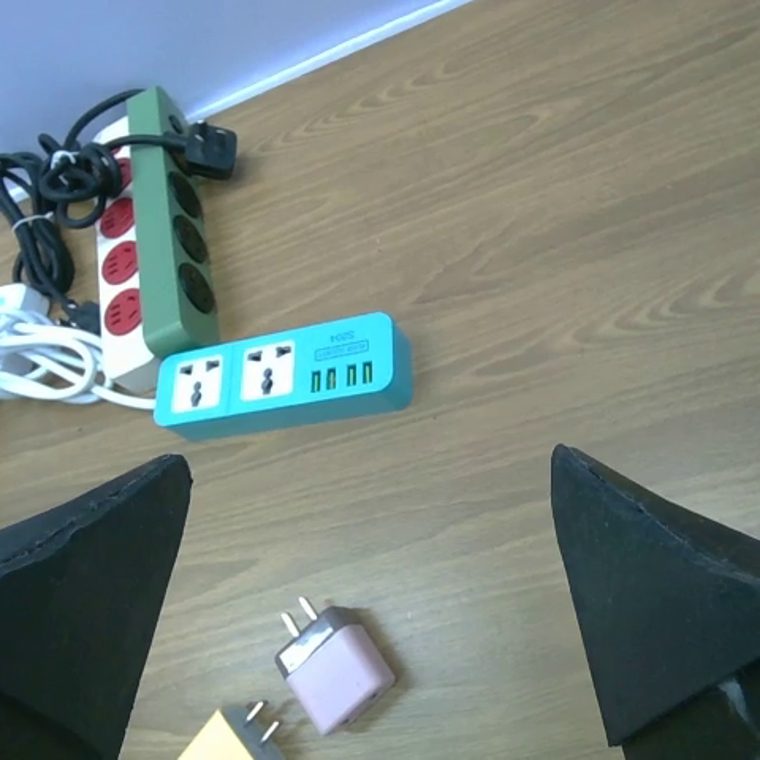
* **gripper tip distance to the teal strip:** 22 cm
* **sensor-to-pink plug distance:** 29 cm
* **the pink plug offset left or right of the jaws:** 2 cm to the left
